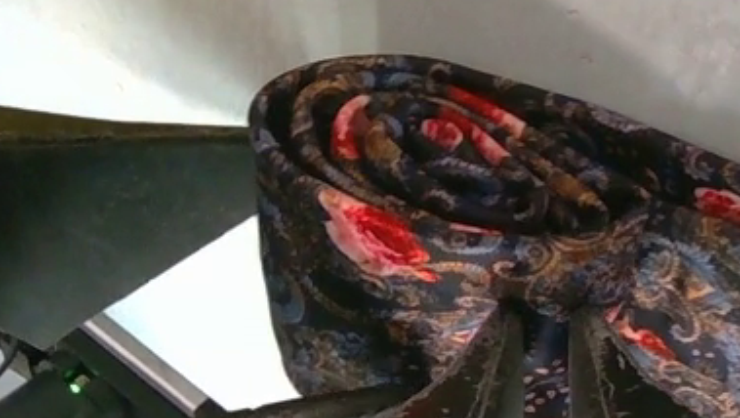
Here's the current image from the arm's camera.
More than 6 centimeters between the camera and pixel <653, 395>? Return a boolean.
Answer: True
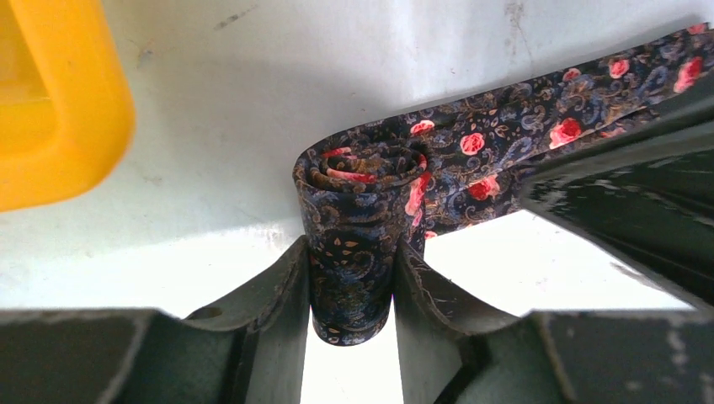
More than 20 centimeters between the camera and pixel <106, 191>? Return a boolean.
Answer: False
